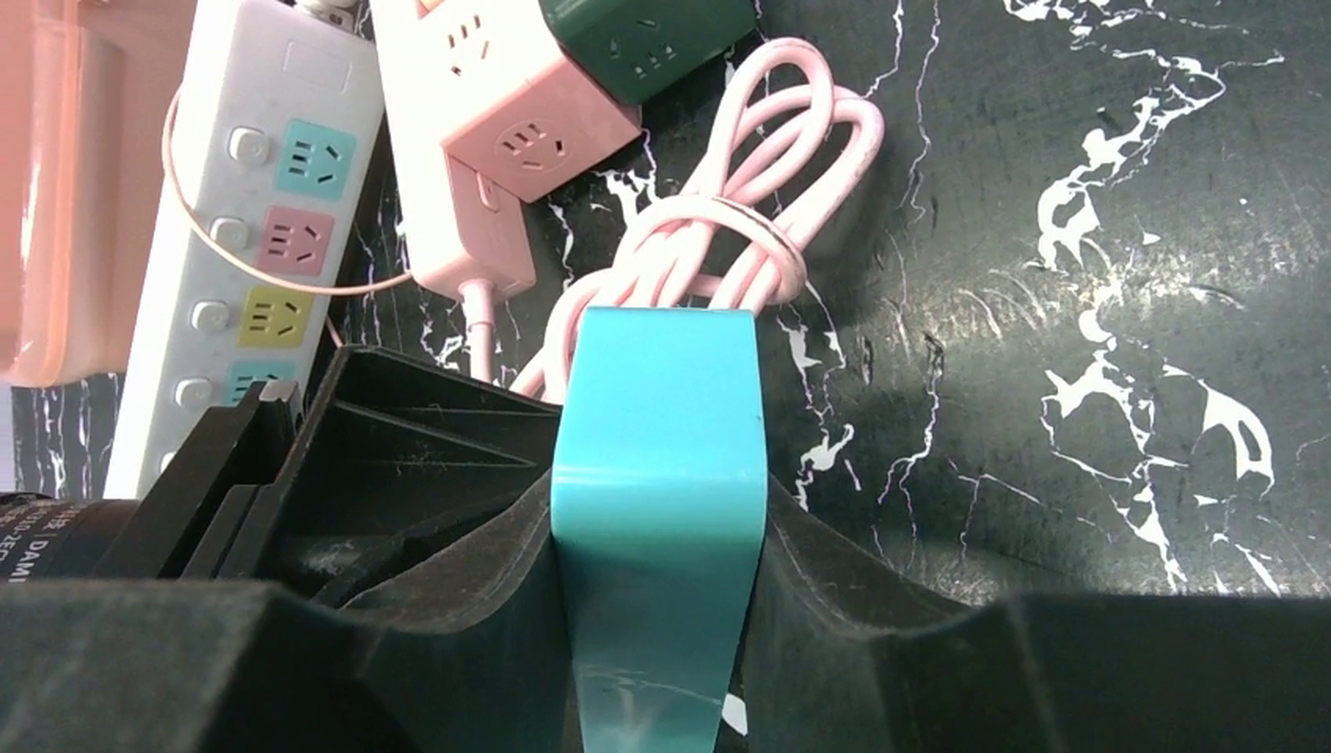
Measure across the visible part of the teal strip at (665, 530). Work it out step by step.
Actual span ≈ 3.1 cm
Opposite edges: (551, 530), (763, 530)
Span in pixels = 763 − 551 = 212 px
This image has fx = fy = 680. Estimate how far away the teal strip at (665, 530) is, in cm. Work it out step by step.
Distance = focal length × actual span ÷ span in pixels = 680 × 3.1 ÷ 212 = 9.9 cm
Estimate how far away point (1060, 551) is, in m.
0.204
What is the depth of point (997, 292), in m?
0.214
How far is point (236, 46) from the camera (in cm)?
28.6
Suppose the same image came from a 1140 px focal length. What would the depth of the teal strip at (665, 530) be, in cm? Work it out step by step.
Distance = focal length × actual span ÷ span in pixels = 1140 × 3.1 ÷ 212 = 16.7 cm
